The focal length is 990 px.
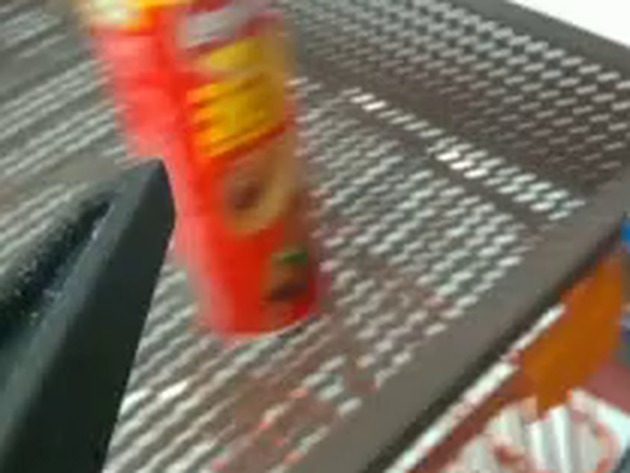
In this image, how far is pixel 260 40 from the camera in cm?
36.1

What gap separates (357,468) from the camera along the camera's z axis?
34.4cm

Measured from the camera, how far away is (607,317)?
0.458 meters

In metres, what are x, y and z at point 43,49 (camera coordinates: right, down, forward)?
(-0.164, -0.116, 0.650)

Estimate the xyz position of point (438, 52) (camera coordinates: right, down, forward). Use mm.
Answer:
(68, -99, 532)

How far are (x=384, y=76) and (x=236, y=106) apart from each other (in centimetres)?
21.1

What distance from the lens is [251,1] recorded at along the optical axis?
352 mm

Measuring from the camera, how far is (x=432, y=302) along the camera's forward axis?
0.466 m

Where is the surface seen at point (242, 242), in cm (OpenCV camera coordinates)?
(-2.8, 0.3, 41.7)

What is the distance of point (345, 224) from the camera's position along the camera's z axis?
51.4cm

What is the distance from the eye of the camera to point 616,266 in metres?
0.449

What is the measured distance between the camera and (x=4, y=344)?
103 mm

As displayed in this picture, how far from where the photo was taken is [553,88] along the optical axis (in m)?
0.487
